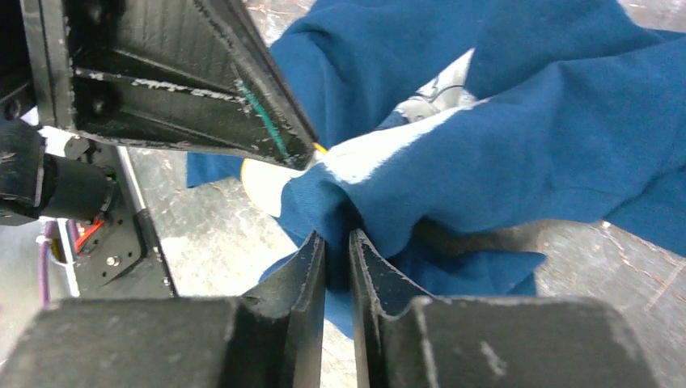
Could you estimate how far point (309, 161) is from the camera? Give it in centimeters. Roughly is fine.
14cm
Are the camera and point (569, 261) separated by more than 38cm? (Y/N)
N
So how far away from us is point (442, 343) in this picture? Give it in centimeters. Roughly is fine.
3cm
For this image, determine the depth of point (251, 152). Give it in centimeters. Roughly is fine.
14cm
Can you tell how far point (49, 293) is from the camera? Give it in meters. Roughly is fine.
0.40m
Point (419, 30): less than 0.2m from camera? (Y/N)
N
